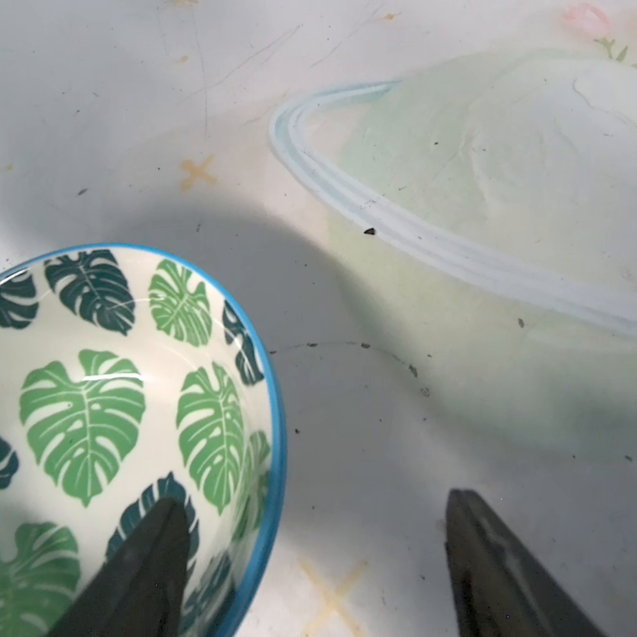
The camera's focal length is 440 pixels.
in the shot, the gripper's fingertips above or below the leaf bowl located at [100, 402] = Below.
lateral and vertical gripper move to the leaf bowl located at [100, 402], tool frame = Left: 7.3 centimetres, then down: 2.5 centimetres.
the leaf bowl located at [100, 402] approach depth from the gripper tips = 5.6 centimetres.
